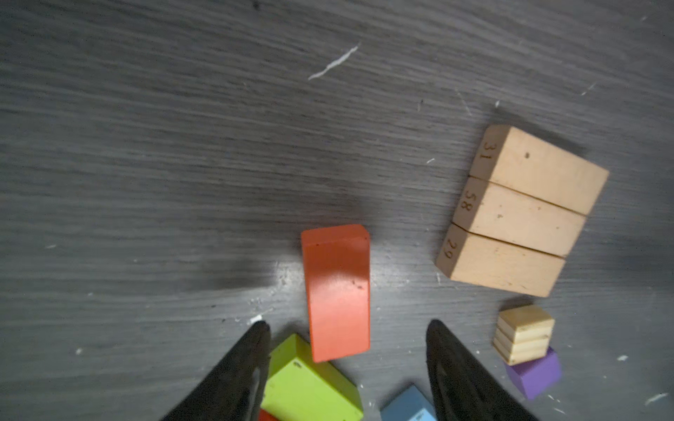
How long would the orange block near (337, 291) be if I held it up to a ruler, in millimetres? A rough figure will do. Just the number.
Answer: 62
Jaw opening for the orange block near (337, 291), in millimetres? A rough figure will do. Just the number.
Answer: 29
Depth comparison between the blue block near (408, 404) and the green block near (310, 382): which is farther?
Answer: blue block
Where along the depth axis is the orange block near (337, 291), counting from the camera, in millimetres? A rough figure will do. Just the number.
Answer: 107
